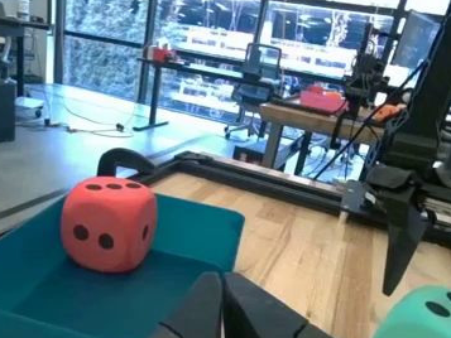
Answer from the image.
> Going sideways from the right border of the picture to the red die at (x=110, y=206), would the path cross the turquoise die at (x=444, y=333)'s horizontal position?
yes
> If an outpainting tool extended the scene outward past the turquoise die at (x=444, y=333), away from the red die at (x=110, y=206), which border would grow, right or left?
right
